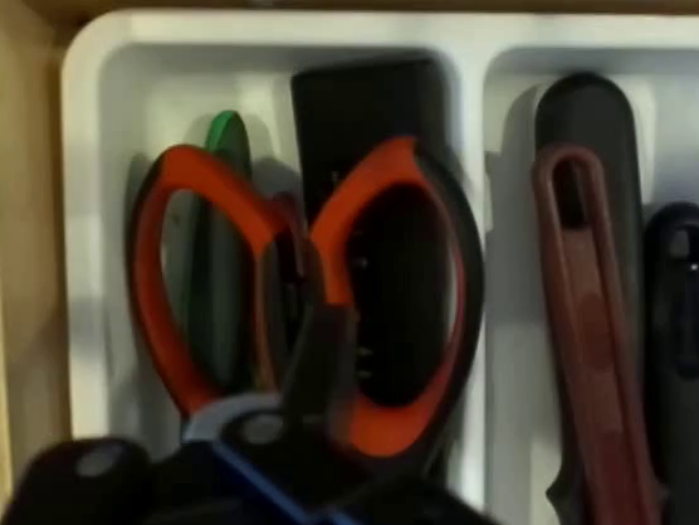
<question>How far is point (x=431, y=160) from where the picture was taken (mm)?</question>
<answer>Somewhere near 217 millimetres.</answer>
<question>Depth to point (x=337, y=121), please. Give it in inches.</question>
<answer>Around 9.6 inches.</answer>
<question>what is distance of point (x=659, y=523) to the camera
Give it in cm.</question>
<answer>Roughly 25.4 centimetres from the viewpoint.</answer>
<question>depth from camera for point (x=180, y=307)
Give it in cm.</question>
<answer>25.5 centimetres from the camera.</answer>
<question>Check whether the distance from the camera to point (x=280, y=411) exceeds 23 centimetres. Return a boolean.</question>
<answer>false</answer>
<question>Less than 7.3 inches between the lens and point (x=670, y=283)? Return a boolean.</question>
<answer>false</answer>
